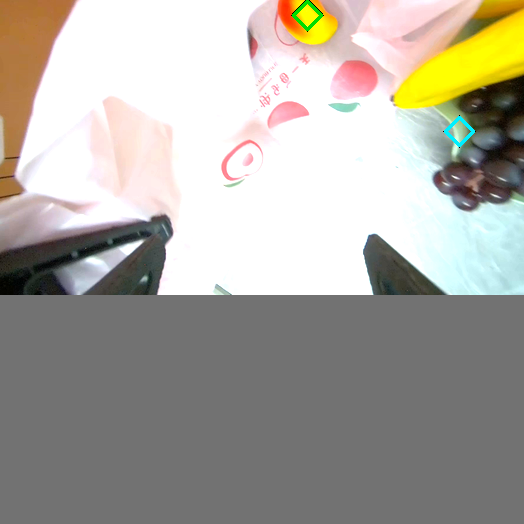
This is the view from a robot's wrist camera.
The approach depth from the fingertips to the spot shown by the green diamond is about 21.0 cm.
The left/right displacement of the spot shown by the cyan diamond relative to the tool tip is 16.2 cm to the right.
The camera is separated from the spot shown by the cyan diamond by 16.5 cm.
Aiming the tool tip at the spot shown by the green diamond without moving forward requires 5.2 cm to the right and 9.7 cm up.
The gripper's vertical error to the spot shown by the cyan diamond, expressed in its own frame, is 1.3 cm up.
